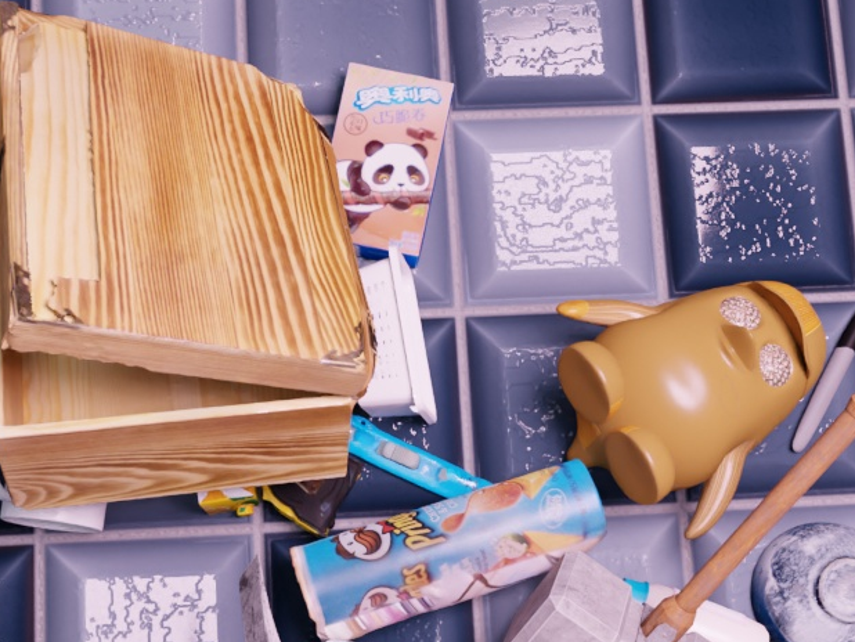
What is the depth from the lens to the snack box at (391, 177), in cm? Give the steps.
Opposite edges: (401, 73), (364, 256)
True size parallel to the image plane ≈ 15.0 cm
Apparent size = √((401 − 364)² + (256 − 73)²) = 187 px
Focal length ≈ 1270 px
Depth = focal length × true size / apparent size = 1270 × 15.0 / 187 = 101.9 cm
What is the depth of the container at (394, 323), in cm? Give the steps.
Opposite edges: (398, 246), (424, 422)
True size parallel to the image plane ≈ 13.6 cm
Apparent size = √((424 − 398)² + (422 − 246)²) = 178 px
Depth = focal length × true size / apparent size = 1270 × 13.6 / 178 = 97.0 cm
